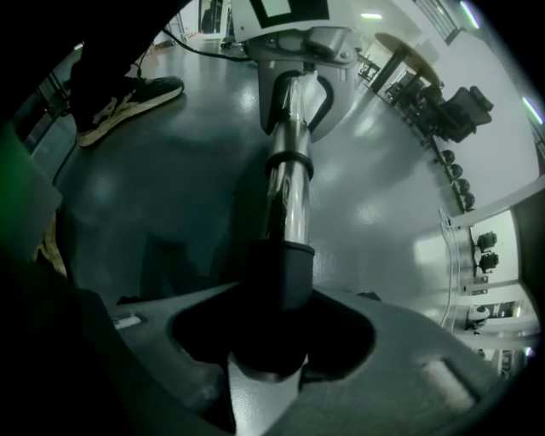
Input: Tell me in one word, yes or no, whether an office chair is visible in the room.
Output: Yes
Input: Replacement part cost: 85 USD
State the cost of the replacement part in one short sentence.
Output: The replacement part costs 85 USD.
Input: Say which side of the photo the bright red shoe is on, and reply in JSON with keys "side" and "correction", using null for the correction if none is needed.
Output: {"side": "left", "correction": "The shoe is not bright red; it is dark with a pale sole."}
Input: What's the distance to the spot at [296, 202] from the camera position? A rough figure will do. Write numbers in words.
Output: Ninety millimetres.
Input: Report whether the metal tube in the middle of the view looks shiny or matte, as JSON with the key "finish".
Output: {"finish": "shiny"}
